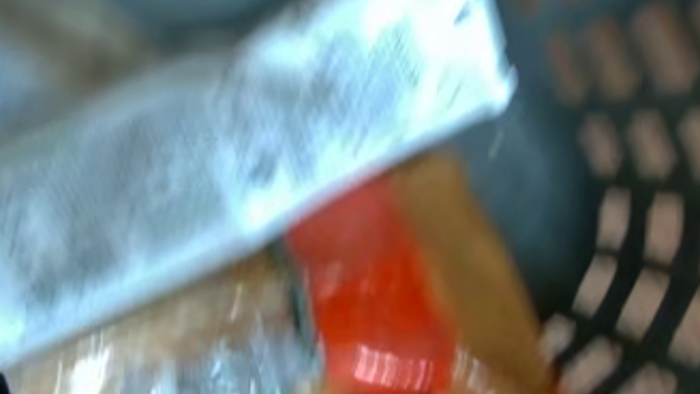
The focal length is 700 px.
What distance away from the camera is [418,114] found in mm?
230

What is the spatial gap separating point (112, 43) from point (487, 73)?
129 mm

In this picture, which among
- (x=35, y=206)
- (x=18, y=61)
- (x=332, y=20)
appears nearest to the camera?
(x=35, y=206)

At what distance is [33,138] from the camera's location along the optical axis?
0.180 metres

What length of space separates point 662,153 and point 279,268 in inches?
4.96

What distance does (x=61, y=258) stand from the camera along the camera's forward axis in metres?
0.175

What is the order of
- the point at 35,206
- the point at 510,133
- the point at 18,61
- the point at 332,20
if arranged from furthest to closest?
the point at 510,133 → the point at 332,20 → the point at 18,61 → the point at 35,206

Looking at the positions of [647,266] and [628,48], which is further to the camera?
[647,266]

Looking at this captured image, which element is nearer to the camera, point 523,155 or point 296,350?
point 296,350

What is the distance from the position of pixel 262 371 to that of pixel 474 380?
61 mm

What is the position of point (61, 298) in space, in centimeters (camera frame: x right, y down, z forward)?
(-7.2, 2.5, 17.6)

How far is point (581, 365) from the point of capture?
0.229 m

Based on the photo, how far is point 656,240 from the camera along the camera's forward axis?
22.9 centimetres

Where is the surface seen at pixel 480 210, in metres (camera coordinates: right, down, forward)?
(0.046, 0.005, 0.241)

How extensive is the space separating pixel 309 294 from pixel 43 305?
69 mm

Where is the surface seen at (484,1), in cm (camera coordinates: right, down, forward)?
(4.9, -7.1, 24.7)

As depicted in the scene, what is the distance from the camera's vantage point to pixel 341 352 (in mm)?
197

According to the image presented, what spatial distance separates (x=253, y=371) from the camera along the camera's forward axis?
0.203 m

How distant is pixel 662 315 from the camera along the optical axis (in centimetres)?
21.8

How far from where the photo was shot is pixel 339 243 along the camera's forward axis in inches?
8.25

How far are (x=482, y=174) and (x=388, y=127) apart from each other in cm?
5.5

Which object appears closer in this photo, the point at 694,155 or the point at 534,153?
the point at 694,155

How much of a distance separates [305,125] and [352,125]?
16 millimetres
